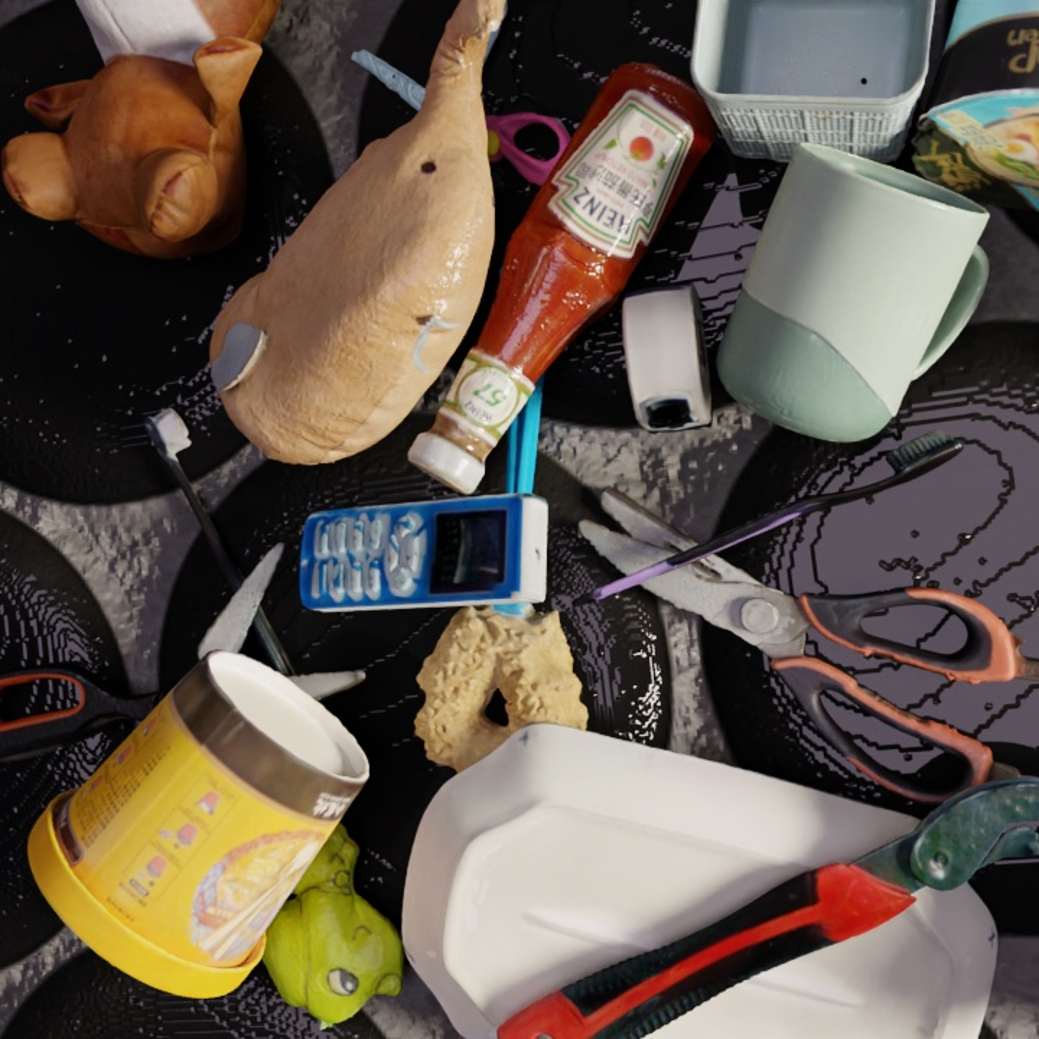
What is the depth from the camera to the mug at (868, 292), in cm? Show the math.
Opposite edges: (906, 171), (806, 435)
Actual span across the view ~ 12.1 cm
Span in pixels = sqrt((906 - 806)**2 + (435 - 171)**2) = 282 px
Focal length ~ 1320 px
Distance = focal length * actual span / span in pixels = 1320 * 12.1 / 282 = 56.6 cm
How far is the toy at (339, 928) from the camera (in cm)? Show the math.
Opposite edges: (326, 841), (398, 994)
Actual span across the view ~ 8.4 cm
Span in pixels = sqrt((398 - 326)**2 + (994 - 841)**2) = 169 px
Distance = focal length * actual span / span in pixels = 1320 * 8.4 / 169 = 65.6 cm
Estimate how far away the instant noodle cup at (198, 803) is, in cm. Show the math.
Opposite edges: (305, 693), (97, 955)
Actual span across the view ~ 15.2 cm
Span in pixels = sqrt((305 - 97)**2 + (955 - 693)**2) = 335 px
Distance = focal length * actual span / span in pixels = 1320 * 15.2 / 335 = 59.9 cm
